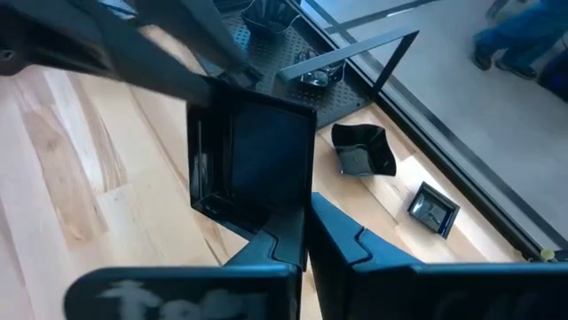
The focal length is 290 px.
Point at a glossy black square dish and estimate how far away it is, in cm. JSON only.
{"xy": [432, 209], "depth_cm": 41.4}
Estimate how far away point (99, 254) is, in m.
0.322
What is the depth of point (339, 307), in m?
0.069
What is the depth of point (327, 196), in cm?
40.6
